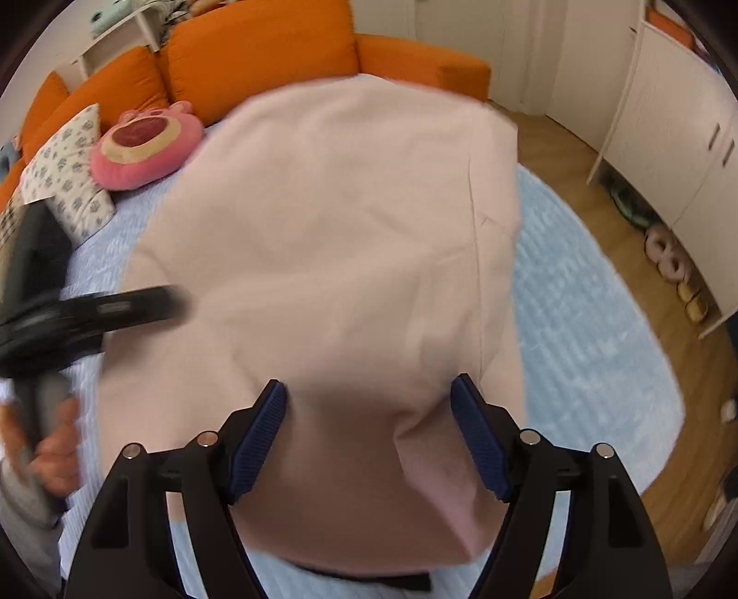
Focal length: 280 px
- How far does the camera sit from point (575, 356)? Report lengths in m.
= 0.235
- I'm wondering how far the wooden floor at (599, 202) is from the light blue bedspread at (595, 331). Report lengths in m.
= 1.401
- From this vantage point, how far off is the light blue bedspread at (595, 331)? Report lengths in m.
= 0.243
- Depth of the wooden floor at (599, 202) from the viewer? Report lengths in m.
= 1.060
- As seen in the photo, which lies farther from the camera: point (541, 326) or point (554, 186)?
= point (554, 186)
- When you look at this picture and think about how far things are from the camera, which would you say is nearer, point (549, 150) or point (590, 426)?
= point (590, 426)
- From this vantage point, how far off is point (530, 102)? Report lengths in m.
= 1.458
